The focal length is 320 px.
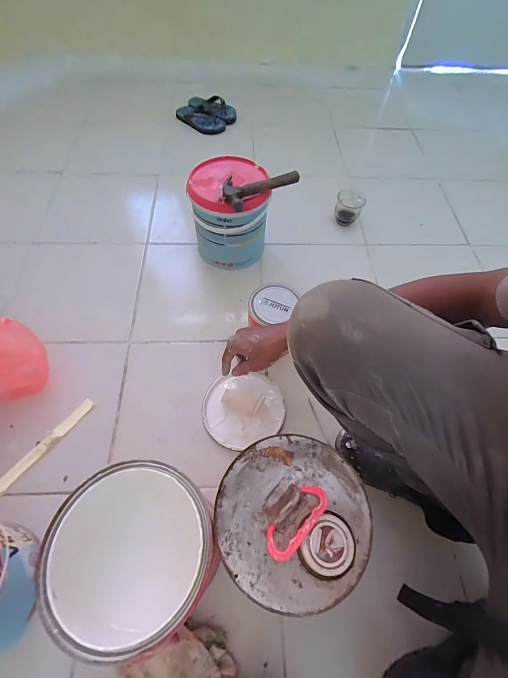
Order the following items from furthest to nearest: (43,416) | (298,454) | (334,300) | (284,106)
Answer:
(284,106) → (43,416) → (298,454) → (334,300)

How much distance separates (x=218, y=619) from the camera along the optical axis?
488mm

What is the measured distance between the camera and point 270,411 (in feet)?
2.094

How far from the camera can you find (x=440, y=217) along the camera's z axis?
4.310 feet

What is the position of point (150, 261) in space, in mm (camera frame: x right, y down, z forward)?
(-266, -199, 820)

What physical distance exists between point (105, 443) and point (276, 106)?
1250 millimetres

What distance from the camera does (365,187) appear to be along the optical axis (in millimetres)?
1113

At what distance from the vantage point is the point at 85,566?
399mm

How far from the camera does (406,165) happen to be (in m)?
1.272

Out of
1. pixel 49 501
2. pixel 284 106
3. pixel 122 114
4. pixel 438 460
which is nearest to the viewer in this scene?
pixel 438 460

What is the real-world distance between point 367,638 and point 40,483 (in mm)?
603

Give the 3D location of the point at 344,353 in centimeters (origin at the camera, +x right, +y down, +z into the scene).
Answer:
(8.2, 1.3, 29.0)

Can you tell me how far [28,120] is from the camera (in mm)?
1401

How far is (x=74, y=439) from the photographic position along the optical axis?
613mm

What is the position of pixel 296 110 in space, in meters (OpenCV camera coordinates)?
(0.152, -0.814, 1.140)

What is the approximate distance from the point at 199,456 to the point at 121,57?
1.484 meters

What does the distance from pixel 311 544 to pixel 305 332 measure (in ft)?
0.733

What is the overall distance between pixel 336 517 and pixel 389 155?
1.338 meters

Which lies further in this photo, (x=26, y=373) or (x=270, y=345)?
(x=26, y=373)

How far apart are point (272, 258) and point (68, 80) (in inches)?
47.22

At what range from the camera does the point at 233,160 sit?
731 millimetres

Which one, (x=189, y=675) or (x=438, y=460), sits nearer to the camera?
(x=438, y=460)
